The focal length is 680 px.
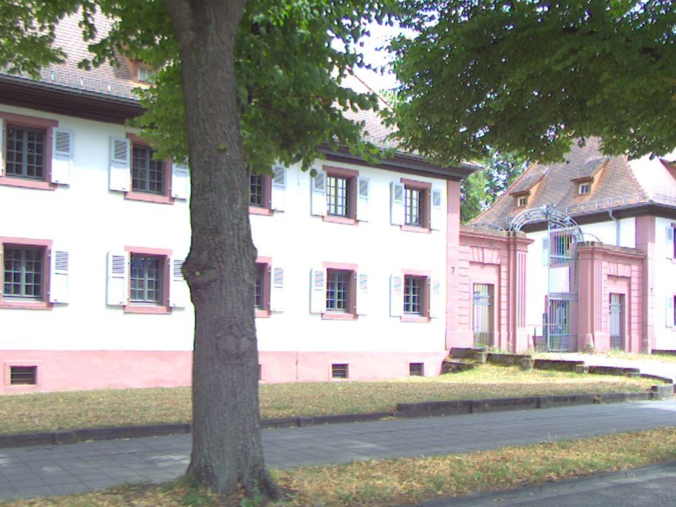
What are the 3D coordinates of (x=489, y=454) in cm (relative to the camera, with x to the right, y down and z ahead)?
(165, 213, 757)

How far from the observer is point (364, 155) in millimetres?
7822

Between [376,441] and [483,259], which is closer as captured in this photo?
[376,441]

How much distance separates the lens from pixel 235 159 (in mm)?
5867

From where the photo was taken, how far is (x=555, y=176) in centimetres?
3751

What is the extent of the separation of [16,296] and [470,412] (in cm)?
1117

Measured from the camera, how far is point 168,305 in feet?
60.1

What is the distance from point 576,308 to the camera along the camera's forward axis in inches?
1175

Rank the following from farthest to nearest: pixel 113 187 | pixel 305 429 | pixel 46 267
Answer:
pixel 113 187 > pixel 46 267 > pixel 305 429

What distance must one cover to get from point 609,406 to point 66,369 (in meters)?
12.3

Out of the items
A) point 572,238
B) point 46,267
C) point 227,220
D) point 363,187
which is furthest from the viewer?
point 572,238

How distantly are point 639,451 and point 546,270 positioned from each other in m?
28.6

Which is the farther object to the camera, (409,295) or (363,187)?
(409,295)

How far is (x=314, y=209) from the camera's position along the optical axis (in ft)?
70.6

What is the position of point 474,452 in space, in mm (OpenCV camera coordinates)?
(1501, 2132, 7627)

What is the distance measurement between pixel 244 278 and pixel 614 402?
10078 millimetres

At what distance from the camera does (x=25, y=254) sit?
768 inches

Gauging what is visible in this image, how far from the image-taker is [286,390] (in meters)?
13.1

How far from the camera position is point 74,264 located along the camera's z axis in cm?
1685

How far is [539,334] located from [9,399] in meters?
29.2

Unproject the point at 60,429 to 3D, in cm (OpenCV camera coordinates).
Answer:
(-340, 206, 788)

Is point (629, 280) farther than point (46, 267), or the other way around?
point (629, 280)

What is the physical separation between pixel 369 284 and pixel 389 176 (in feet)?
11.9
